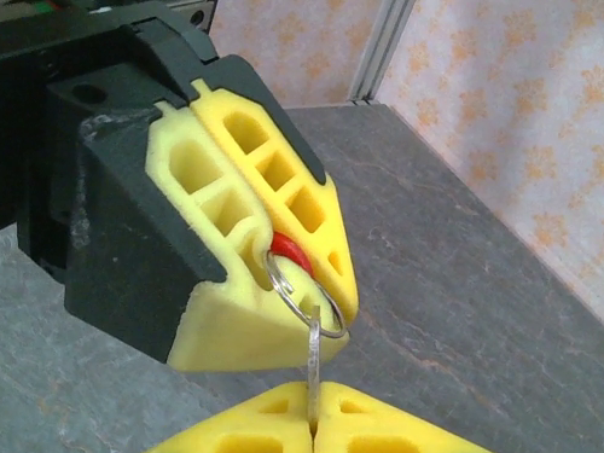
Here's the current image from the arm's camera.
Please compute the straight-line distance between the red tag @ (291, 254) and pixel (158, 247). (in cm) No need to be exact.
3 cm
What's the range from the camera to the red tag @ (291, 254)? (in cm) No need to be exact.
11 cm
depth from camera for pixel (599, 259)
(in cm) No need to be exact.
60 cm
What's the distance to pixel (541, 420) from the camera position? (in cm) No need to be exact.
47 cm
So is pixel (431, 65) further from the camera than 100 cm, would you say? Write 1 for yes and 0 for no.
0
